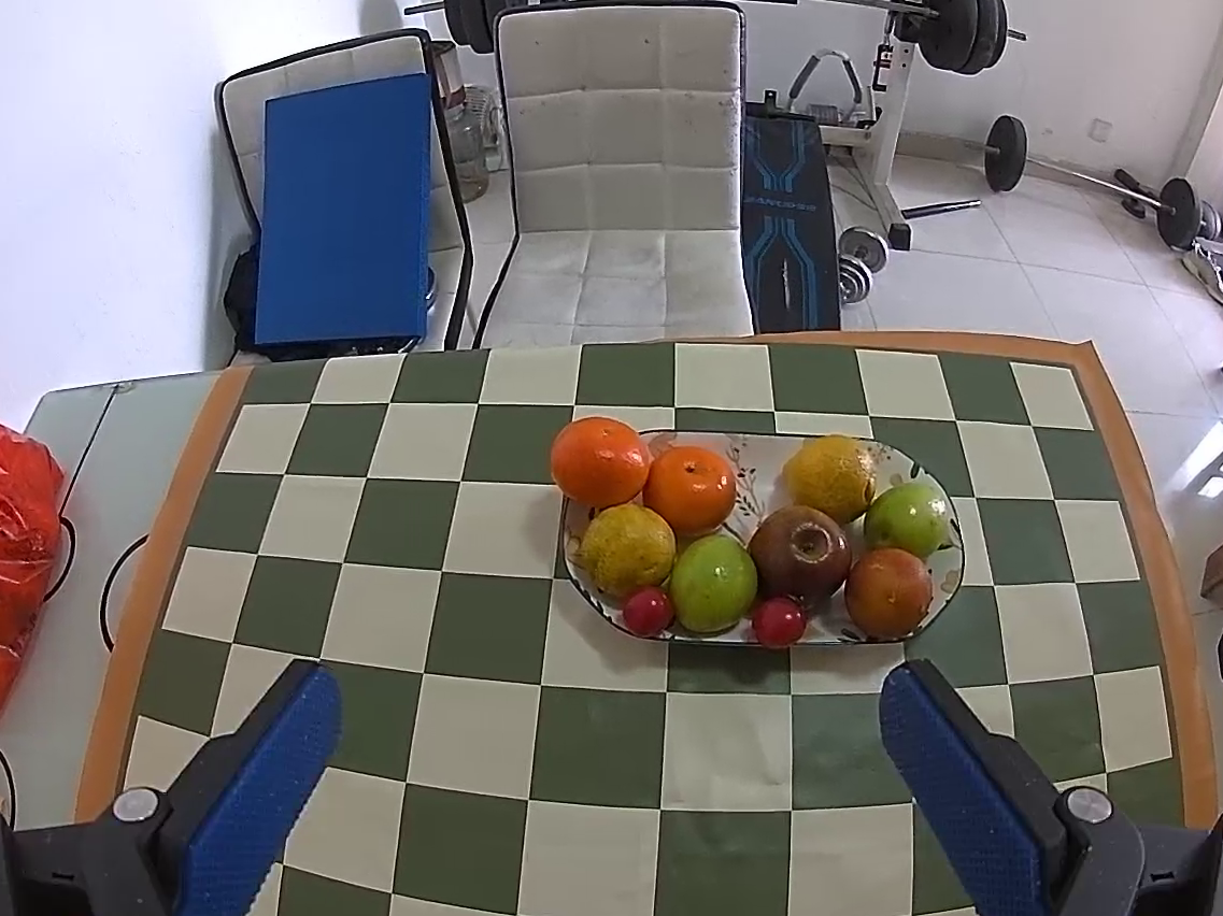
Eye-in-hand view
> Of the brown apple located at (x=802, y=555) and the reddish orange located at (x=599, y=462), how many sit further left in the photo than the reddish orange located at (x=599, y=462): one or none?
None.
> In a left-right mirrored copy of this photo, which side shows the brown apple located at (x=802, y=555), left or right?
Left.
